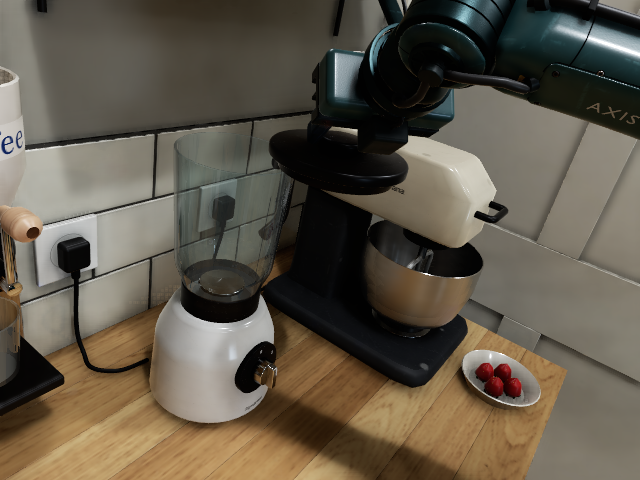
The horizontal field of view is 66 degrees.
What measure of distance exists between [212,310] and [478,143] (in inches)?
30.46

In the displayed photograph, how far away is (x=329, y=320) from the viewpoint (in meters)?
0.85

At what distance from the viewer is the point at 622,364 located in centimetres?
105.9

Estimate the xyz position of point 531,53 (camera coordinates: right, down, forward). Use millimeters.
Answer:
(118, -104, 275)

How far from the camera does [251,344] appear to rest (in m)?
0.63

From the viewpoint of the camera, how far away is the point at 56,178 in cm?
60.7

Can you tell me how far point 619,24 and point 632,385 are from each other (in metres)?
1.04

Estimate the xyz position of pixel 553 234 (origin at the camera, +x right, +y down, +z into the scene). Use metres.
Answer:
(0.505, -0.012, 1.068)

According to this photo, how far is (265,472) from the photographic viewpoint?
2.004ft

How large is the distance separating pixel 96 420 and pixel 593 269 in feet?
3.18

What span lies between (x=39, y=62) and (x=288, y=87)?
452 millimetres

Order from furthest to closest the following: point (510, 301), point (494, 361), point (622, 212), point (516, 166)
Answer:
point (510, 301), point (516, 166), point (622, 212), point (494, 361)

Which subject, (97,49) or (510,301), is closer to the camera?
(97,49)

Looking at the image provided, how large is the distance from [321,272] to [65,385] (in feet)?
1.45

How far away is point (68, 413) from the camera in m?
0.63

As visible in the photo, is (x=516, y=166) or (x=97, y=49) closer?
(x=97, y=49)

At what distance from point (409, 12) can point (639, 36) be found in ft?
0.41

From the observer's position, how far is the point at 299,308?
0.87 meters

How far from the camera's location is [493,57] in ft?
0.95

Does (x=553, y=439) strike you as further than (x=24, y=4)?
Yes

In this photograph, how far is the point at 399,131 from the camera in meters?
0.40

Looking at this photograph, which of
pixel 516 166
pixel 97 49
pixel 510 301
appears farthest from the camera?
pixel 510 301

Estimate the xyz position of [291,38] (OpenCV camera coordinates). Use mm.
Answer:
(-50, -352, 862)
